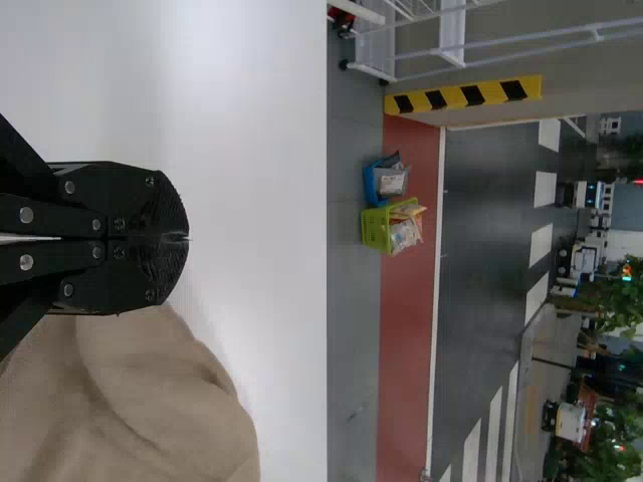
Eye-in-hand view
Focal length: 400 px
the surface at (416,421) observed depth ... 3.031 m
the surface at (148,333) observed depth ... 0.362 m
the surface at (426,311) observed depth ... 3.015 m
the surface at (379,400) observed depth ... 2.523 m
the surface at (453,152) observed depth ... 3.156 m
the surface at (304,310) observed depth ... 0.574 m
